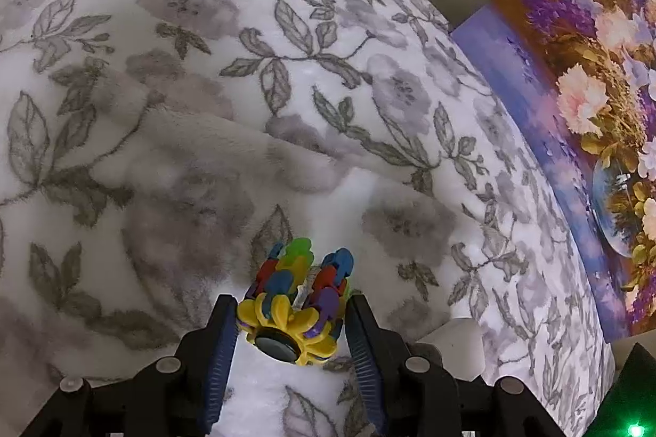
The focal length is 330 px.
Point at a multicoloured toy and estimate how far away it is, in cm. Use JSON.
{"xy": [303, 336], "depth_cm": 10.3}
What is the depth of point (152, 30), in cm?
16.1
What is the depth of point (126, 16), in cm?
15.6
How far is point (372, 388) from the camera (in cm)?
7.6
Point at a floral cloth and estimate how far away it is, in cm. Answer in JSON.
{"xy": [146, 76], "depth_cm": 15.4}
